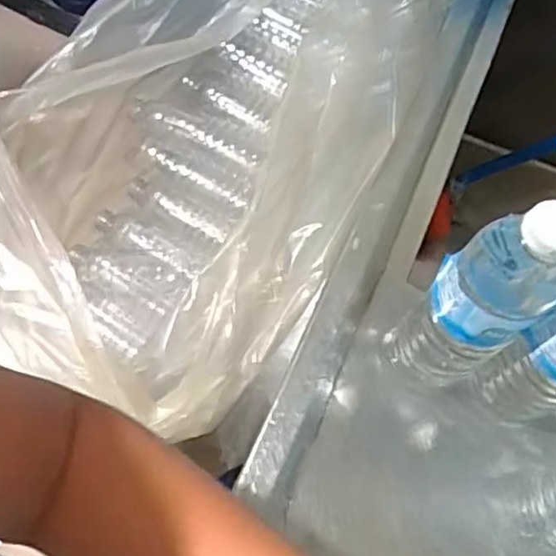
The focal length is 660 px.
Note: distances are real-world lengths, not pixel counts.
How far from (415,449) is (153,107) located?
54.1 cm

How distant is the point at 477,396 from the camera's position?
0.528 metres

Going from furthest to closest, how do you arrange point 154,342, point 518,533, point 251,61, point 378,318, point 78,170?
point 251,61 > point 78,170 > point 154,342 > point 378,318 > point 518,533

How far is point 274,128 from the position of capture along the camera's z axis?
0.760 m

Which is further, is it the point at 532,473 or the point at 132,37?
the point at 132,37

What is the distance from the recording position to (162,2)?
2.304 ft

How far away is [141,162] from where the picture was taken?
2.906ft

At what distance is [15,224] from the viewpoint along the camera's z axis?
57.0cm

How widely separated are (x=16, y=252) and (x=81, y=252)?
0.249 meters

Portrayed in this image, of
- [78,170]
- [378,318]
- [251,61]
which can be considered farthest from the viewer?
[251,61]

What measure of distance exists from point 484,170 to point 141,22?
1.837 ft

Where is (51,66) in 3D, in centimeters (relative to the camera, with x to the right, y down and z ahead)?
(-24.4, -22.8, 67.0)

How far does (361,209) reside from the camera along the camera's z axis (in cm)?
60.8

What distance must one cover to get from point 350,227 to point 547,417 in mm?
214

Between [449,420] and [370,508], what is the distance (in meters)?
0.089

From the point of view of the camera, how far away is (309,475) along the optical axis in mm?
504

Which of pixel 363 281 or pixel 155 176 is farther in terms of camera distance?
pixel 155 176

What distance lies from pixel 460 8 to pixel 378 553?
0.566 meters

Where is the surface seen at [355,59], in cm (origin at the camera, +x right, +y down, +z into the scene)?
(8.3, -23.8, 71.3)

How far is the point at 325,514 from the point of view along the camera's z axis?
49.6 centimetres

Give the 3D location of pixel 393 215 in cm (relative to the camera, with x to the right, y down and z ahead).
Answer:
(10.2, -5.7, 60.3)

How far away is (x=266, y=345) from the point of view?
58.8 centimetres

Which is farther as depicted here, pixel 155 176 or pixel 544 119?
pixel 544 119
